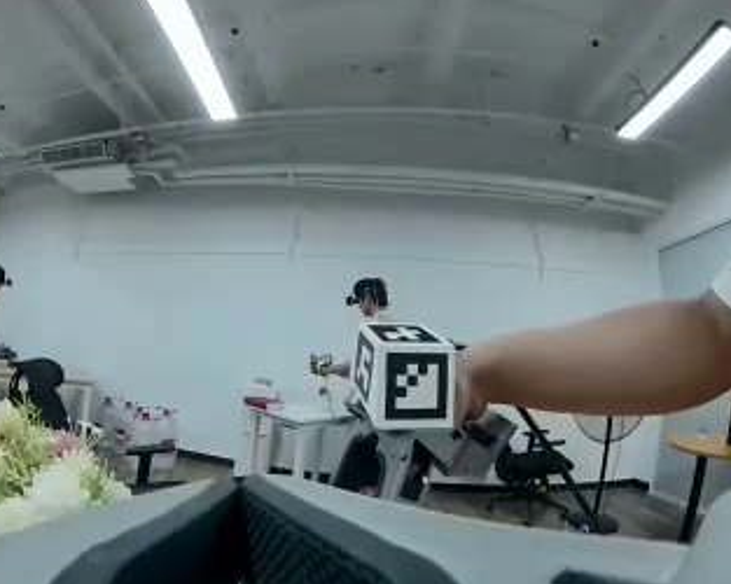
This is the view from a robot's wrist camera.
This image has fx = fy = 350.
| more distant of the surface at (150,19) / the surface at (66,181) | surface at (66,181) |
| more distant of the surface at (454,45) / the surface at (260,216) | surface at (260,216) |
| the surface at (454,45) ↔ the walls near (183,309) distance (meters) | 3.75 |
| 3D distance between the surface at (150,19) and the surface at (26,251) (meters) | 3.51 |
| estimated depth of the walls near (183,309) (meters) | 3.36 |
| the surface at (332,384) z distance from camera (meters) | 3.36 |
